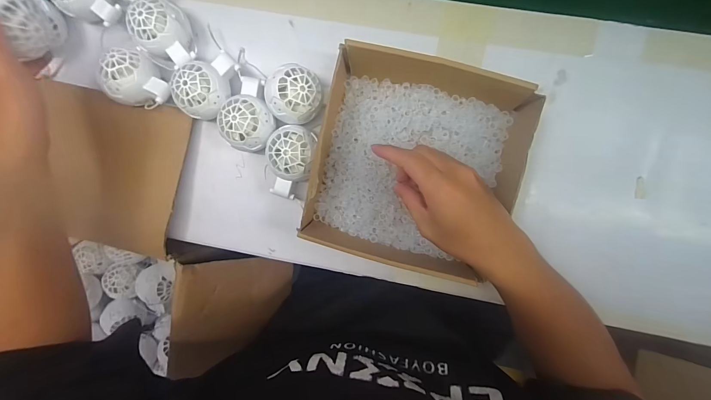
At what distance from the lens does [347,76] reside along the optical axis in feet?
1.259

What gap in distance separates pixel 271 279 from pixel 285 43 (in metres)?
0.337

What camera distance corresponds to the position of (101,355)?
1.067ft

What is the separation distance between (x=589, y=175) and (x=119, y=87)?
63.0 centimetres

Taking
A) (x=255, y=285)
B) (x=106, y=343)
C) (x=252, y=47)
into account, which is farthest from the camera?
(x=255, y=285)

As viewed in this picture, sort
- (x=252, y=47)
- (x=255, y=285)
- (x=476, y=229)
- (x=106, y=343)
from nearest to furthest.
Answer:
(x=476, y=229) < (x=106, y=343) < (x=252, y=47) < (x=255, y=285)

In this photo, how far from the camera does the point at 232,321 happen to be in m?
0.463

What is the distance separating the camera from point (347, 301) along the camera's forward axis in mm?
479

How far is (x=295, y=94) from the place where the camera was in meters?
0.344

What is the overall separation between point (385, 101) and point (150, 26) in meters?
0.269

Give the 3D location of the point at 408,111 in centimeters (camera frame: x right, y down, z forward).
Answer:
(6.1, -10.2, 37.5)

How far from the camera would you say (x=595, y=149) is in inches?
18.41

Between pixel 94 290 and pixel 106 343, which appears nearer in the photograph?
pixel 106 343

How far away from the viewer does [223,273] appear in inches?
18.02

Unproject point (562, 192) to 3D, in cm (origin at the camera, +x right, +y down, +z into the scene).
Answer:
(34.2, -1.2, 54.1)

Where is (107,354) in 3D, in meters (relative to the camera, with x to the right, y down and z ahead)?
(-0.248, 0.154, 0.326)

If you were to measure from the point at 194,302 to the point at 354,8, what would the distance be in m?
0.417

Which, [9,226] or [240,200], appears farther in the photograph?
[240,200]

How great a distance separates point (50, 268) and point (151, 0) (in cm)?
29.8

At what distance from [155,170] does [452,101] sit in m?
0.373

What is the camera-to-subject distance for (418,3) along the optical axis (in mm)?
371

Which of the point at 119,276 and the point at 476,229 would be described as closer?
the point at 476,229

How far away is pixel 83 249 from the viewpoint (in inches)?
20.51
